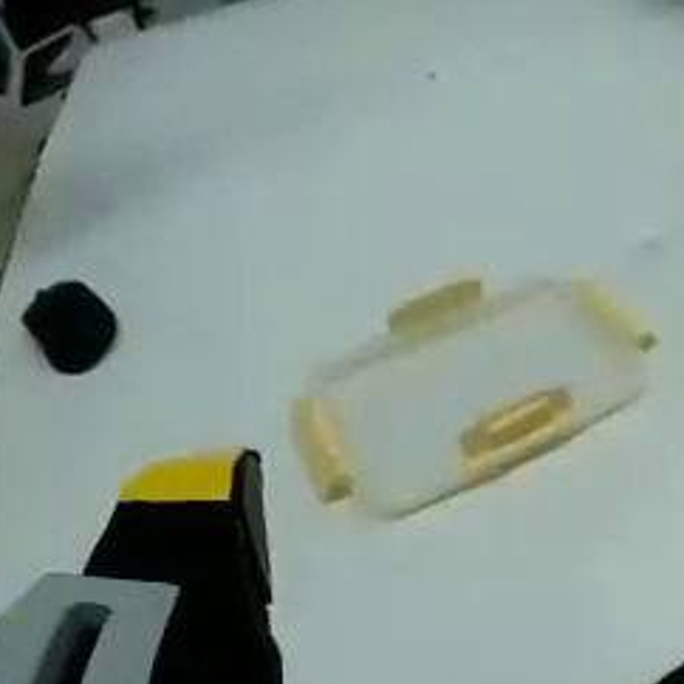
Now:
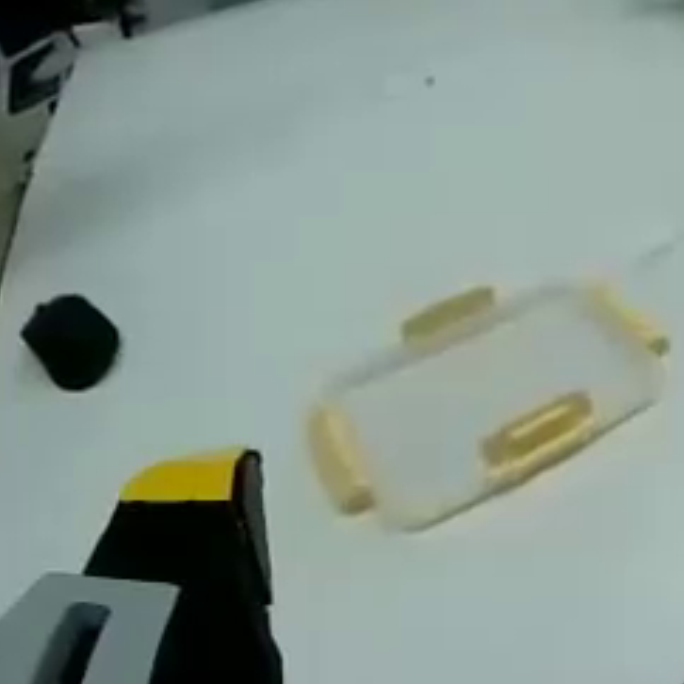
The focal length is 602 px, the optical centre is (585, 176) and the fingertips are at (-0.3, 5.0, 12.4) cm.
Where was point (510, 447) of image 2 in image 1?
[488, 440]
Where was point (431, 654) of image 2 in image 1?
[406, 642]
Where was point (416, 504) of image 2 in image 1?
[395, 492]
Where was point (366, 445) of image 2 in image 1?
[349, 434]
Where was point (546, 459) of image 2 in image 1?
[526, 451]
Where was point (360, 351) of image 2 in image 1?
[349, 340]
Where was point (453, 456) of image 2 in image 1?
[433, 447]
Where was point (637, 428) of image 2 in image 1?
[620, 422]
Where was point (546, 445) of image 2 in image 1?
[526, 437]
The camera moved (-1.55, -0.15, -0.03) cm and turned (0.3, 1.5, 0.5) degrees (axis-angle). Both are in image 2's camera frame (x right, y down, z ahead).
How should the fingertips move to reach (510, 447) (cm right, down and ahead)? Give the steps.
Same point in image 1: (488, 440)
Lens distortion: noticeable, but triangulation still works here
Without the rotation = (488, 440) rotated by (-0.3, -1.5, -0.5) degrees = (474, 446)
Parallax in x = 474 − 510 = -36 px
Pixels from centre = 474 − 585 = -111 px
Depth = (focal length × move right − pixels from centre × move ahead) ÷ parallax = (602 × (-1.55) − (-111) × (-0.03)) ÷ (-36) = (-933.1 − 3.33) ÷ (-36) = -936.43 ÷ (-36) = 26.0 cm
Right of the camera ≈ -3.5 cm
Down from the camera ≈ 12.7 cm
From the fingertips = (right, down, depth) − fingertips = (-3.5, 12.7, 26.0) − (-0.3, 5.0, 12.4) = (-3.2, 7.7, 13.6) cm
Is that point where the fingertips would close? no
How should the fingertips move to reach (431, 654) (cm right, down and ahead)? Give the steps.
Same point in image 1: (406, 642)
Lens distortion: too large to triangulate
Depth by eye ≈ 18.9 cm
Right of the camera ≈ -6.6 cm
Down from the camera ≈ 20.3 cm
From the fingertips = (right, down, depth) − fingertips = (-6.6, 20.3, 18.9) − (-0.3, 5.0, 12.4) = (-6.3, 15.3, 6.5) cm
Is that point where the fingertips would close? no
